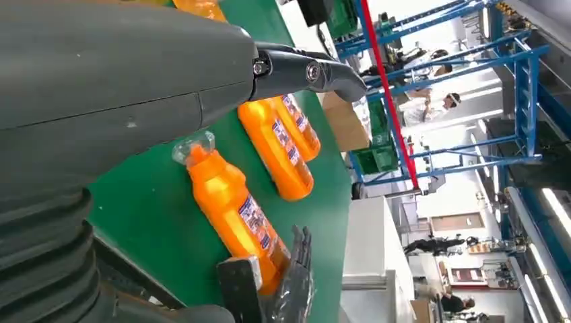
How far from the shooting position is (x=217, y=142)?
462 millimetres

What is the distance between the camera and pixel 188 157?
0.375 metres

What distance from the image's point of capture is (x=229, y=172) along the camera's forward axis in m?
0.397

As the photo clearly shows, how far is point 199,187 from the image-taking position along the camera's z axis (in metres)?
0.381

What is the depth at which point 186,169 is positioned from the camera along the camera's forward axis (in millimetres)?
394

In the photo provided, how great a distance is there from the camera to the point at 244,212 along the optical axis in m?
0.408

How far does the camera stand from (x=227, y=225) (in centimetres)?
39.6

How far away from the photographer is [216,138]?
46.2 cm

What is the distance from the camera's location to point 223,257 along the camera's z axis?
422 mm

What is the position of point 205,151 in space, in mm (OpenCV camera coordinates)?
(-113, -19, 381)
